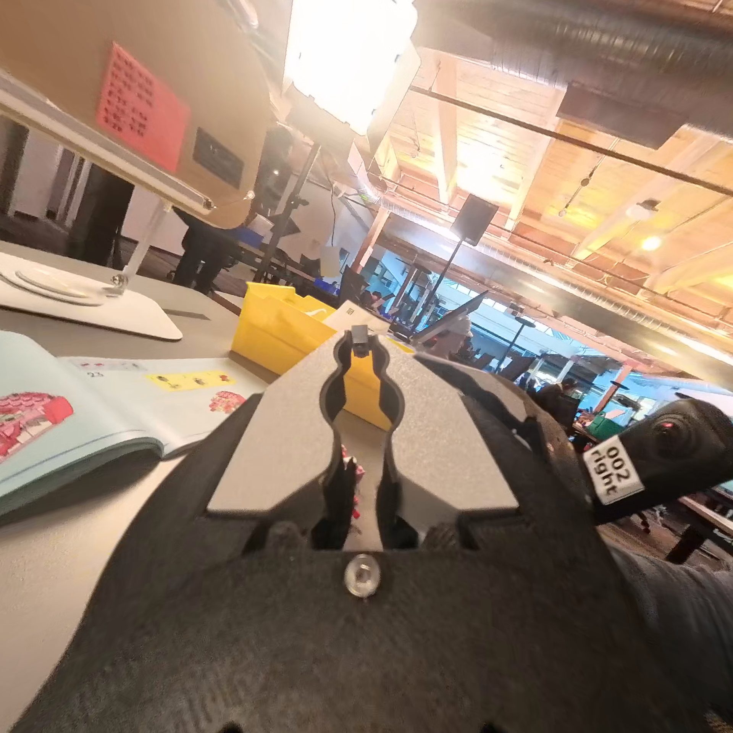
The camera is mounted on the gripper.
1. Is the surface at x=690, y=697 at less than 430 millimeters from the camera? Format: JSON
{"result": true}
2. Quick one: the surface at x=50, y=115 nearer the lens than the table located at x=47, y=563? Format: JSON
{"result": false}
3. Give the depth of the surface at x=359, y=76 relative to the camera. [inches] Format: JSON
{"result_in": 27}
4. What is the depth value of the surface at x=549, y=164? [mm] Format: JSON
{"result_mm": 3913}
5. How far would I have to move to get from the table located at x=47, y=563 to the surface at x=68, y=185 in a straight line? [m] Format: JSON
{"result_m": 4.72}
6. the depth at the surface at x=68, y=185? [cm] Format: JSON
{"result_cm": 321}
